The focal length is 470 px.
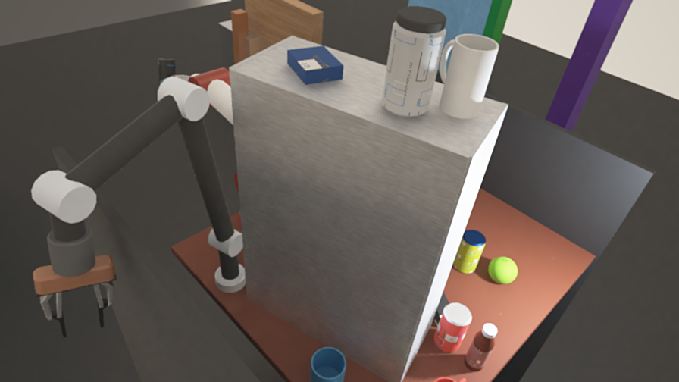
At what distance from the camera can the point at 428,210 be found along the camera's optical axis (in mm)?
752

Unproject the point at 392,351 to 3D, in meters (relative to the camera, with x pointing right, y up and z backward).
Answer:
(0.116, -0.348, -1.013)

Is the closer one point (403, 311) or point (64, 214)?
point (64, 214)

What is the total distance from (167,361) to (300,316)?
12.31 inches

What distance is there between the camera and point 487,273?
53.85 inches

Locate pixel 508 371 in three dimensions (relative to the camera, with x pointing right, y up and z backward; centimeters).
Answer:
(71.3, -75.8, -196.3)

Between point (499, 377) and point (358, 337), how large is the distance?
1261 millimetres

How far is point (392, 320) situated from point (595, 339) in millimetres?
1810

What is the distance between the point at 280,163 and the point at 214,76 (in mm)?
697

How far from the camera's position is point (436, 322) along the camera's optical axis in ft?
3.988

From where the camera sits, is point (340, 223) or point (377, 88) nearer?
point (377, 88)

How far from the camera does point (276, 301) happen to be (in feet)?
3.795

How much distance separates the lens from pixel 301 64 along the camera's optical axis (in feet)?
2.592

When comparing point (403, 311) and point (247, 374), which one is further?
point (403, 311)

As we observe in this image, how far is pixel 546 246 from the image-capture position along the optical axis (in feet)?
4.839

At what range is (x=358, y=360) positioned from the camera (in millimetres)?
1107

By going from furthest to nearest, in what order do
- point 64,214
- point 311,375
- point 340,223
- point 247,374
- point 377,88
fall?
point 311,375
point 340,223
point 377,88
point 64,214
point 247,374

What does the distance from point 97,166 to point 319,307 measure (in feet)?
1.848

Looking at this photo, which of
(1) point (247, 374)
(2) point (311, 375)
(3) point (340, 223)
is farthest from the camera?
(2) point (311, 375)

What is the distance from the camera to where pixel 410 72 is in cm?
68.2

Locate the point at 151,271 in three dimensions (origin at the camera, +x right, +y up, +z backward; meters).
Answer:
(-0.304, -0.130, -0.753)

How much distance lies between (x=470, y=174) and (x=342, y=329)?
1.735 feet

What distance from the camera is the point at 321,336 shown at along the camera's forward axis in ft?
3.722
